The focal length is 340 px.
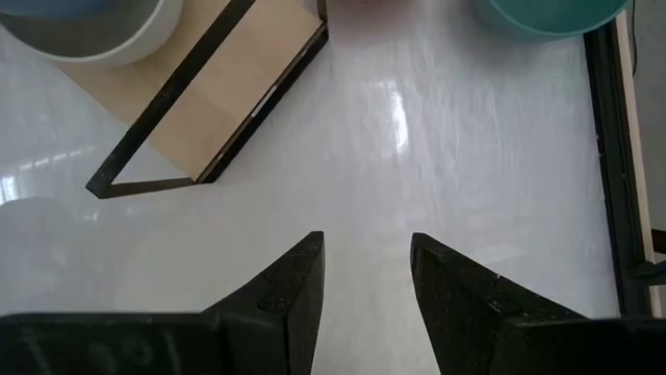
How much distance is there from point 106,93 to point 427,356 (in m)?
0.453

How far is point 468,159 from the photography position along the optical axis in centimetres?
37.7

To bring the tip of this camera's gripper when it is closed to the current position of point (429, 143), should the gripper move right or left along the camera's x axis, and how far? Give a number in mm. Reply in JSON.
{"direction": "right", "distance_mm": 94}

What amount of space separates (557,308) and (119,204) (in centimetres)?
43.6

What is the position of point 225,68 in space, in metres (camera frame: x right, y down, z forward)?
(-0.109, -0.119, 0.329)

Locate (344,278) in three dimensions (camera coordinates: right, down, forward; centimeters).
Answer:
(1.1, 10.4, 39.0)

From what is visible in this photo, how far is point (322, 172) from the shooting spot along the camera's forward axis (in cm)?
38.0

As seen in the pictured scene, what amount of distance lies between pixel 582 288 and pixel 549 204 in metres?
0.106

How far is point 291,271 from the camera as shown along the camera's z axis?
2.99 inches

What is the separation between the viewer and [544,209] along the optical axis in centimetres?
38.0

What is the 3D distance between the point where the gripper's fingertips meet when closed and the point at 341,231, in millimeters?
278

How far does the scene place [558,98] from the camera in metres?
0.369

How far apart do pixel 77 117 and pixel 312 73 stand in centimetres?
27.1

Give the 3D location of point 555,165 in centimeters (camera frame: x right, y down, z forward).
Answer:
(24.7, -2.7, 37.5)

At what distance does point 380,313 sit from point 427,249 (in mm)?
331

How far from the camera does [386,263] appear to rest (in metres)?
0.388

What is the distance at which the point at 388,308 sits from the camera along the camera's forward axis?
0.392 m

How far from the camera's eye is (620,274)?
1.238 ft

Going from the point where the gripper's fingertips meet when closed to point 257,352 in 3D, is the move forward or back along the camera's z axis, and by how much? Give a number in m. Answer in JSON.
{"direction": "back", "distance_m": 0.064}

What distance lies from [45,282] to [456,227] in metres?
0.488

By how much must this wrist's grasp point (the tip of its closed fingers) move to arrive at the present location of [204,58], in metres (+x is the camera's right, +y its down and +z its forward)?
(-0.085, -0.092, 0.080)

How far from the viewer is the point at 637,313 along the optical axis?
14.80 inches
